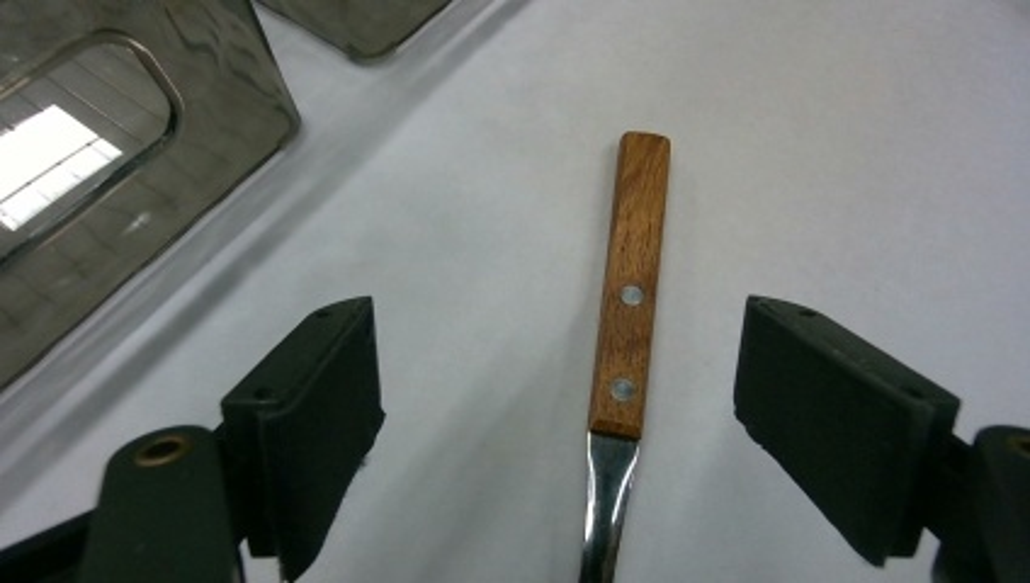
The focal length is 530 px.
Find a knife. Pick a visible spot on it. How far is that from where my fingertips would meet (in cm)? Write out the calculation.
Where the fingertips would meet: at (559, 327), depth: about 11.4 cm
Knife: at (642, 176), depth: about 16.1 cm
Forward = object depth - fingertip depth = 16.1 - 11.4 = 4.7 cm
Right of the fingertips: about 2.9 cm
Down from the fingertips: about -4.3 cm
Straight-line distance = sqrt(forward^2 + right^2 + down^2) = sqrt(4.7^2 + 2.9^2 + (-4.3)^2) = 7.0 cm
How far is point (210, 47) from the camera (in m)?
0.132
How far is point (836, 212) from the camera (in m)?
0.170
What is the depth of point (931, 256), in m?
0.163
